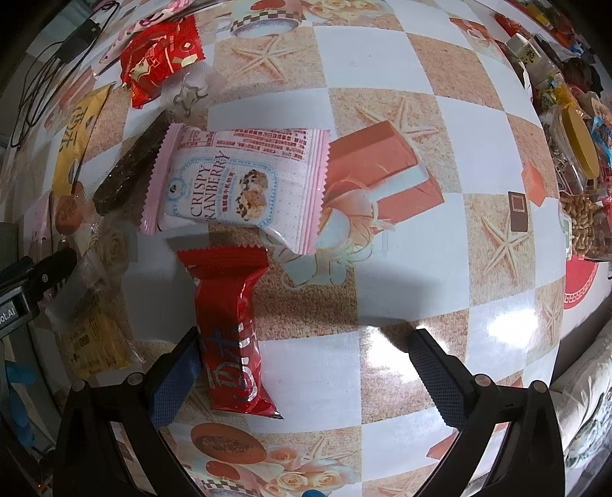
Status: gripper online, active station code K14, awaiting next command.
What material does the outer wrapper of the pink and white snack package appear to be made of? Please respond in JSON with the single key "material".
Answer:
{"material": "thin plastic film"}
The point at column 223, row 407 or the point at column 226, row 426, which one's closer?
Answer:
point at column 223, row 407
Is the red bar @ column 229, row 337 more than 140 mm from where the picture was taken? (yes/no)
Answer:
no
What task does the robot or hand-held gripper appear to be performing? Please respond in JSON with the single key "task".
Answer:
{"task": "picking up a packaged snack from a table"}
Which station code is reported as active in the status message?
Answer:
Station code K14
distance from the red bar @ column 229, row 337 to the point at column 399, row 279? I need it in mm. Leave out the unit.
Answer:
88
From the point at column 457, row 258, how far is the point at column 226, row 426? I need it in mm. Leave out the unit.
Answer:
183
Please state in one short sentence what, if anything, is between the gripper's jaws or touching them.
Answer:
A red packaged snack bar lies between the jaws, next to the left one, but it does not appear to be firmly gripped.
